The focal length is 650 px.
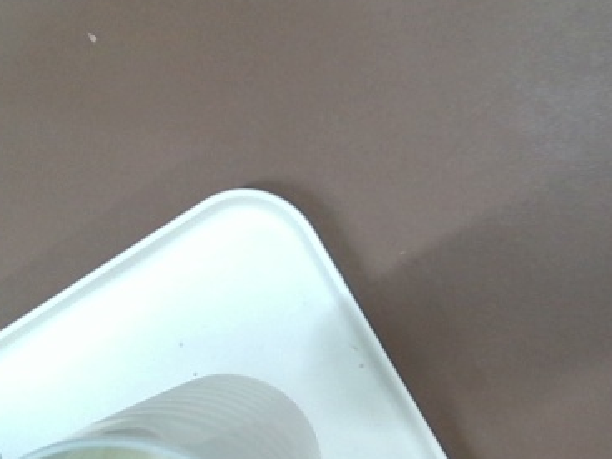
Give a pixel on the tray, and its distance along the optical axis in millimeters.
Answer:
[366,378], 272 millimeters

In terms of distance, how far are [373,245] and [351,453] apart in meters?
0.091

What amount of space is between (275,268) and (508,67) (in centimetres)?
12.7

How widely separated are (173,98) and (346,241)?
9.8 cm

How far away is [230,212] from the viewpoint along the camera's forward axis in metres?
0.282

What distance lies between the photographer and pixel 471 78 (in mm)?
266

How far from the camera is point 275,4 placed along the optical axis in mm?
282

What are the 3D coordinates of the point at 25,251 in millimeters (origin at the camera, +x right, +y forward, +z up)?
(-128, 305, -11)

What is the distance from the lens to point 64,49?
0.301 m

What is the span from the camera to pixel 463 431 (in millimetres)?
265

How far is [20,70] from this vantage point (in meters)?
0.305

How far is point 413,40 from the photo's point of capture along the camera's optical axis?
27.1cm

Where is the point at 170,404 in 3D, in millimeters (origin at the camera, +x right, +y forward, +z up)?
(-46, 219, -60)

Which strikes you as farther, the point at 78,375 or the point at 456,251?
the point at 78,375

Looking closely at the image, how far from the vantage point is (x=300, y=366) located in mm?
277

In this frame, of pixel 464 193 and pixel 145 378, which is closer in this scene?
pixel 464 193

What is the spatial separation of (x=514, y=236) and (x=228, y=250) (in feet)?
0.399
